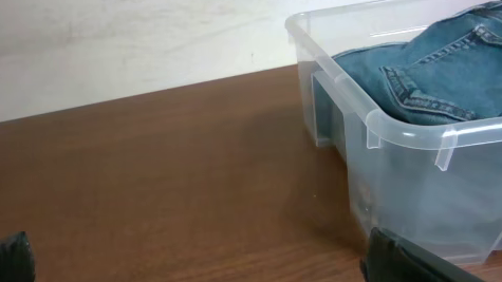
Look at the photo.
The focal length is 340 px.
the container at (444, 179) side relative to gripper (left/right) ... Right.
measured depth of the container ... 207 millimeters.
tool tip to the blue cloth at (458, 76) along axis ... 209 millimeters.
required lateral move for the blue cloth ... Right.
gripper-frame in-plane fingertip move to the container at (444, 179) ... Right 149 millimeters, then down 48 millimeters.
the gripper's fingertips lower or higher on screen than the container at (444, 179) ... Lower.
